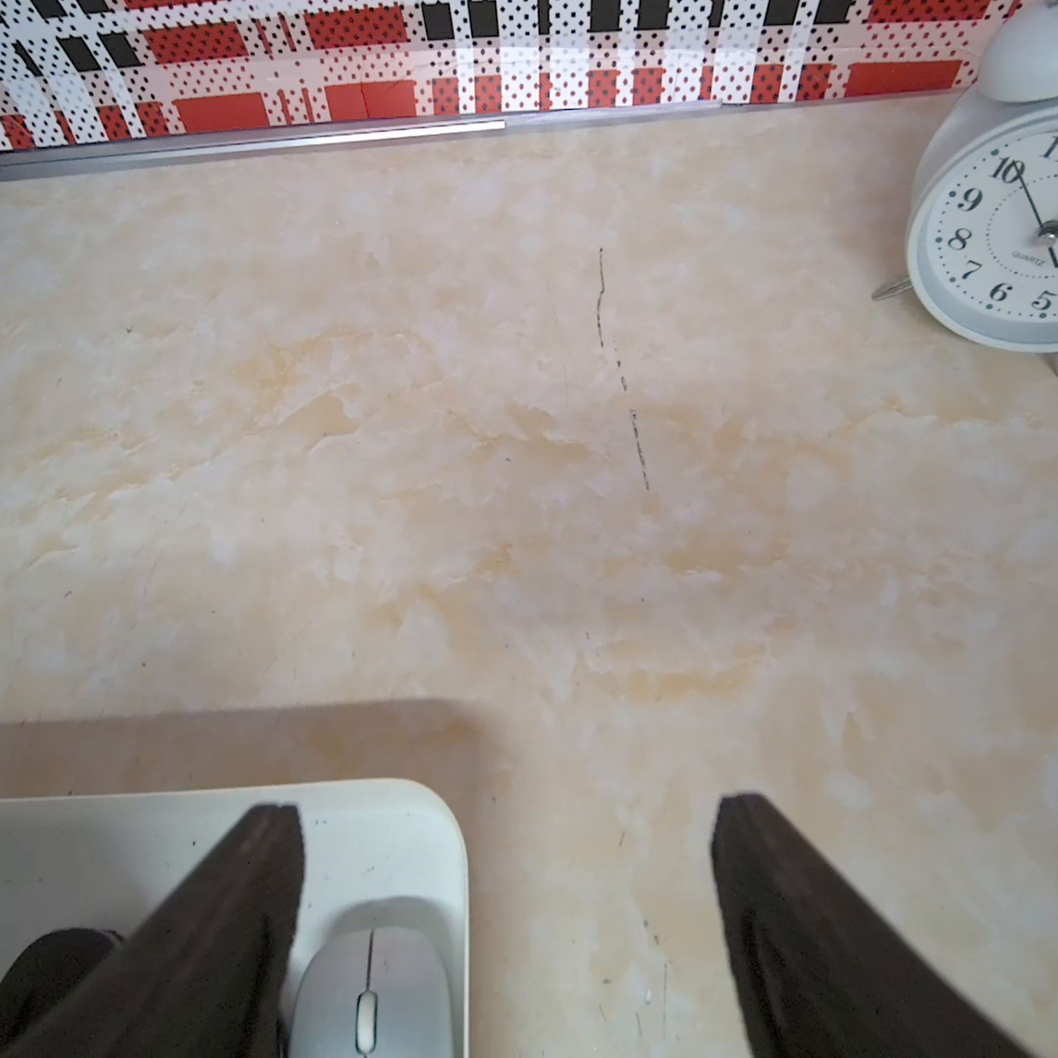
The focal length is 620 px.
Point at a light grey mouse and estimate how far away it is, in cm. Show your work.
Location: (373, 998)
Endpoints: (298, 992), (448, 992)
Size in pixels = 448 - 298 = 150 px
Actual size ≈ 5.3 cm
Depth = focal length * actual size / size in pixels = 620 * 5.3 / 150 = 21.9 cm
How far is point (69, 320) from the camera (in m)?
0.385
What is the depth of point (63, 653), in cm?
29.8
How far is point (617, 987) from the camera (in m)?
0.226
